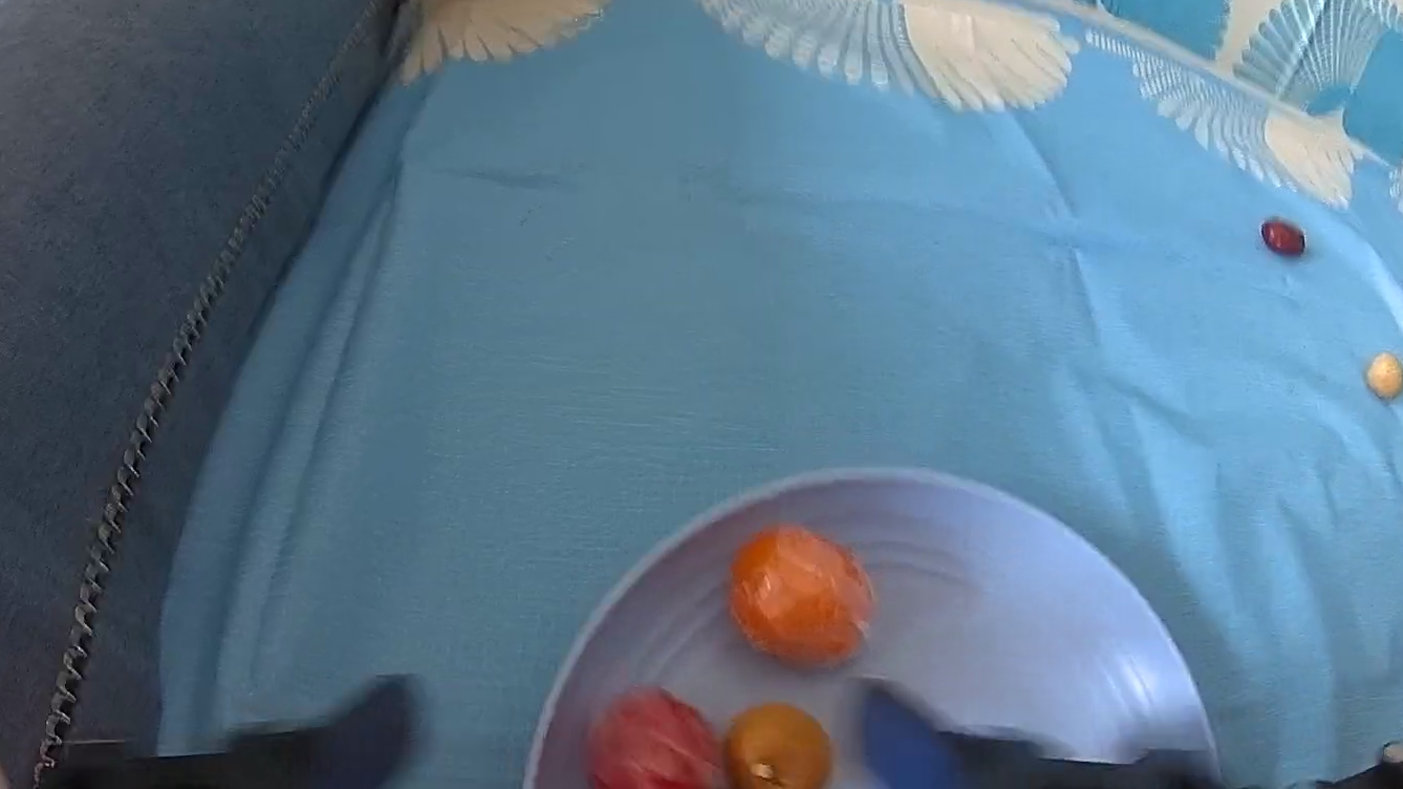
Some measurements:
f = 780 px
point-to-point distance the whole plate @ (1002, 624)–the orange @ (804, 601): 3 inches
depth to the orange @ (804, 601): 8 inches
